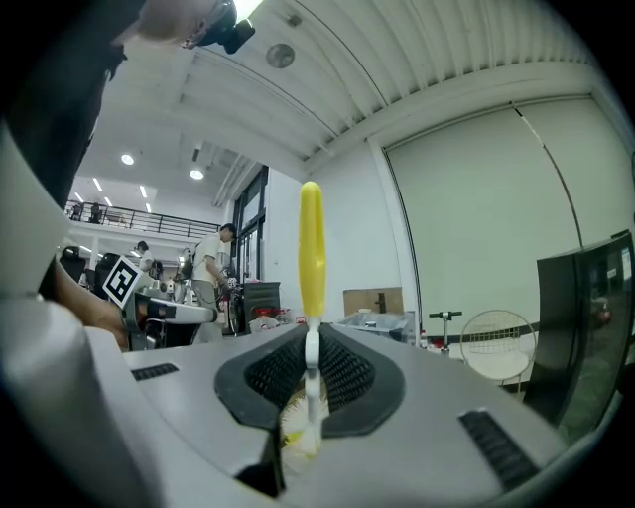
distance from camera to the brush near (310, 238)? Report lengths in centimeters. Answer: 8.9 cm.
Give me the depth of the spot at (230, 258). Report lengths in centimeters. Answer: 541.0 cm.
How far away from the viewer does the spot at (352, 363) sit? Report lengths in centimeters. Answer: Close to 6.6 cm.
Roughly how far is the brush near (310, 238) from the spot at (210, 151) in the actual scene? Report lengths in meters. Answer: Estimated: 6.073 m.
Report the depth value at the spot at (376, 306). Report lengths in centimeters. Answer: Looks like 128.0 cm.
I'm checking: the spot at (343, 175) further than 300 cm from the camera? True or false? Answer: False.
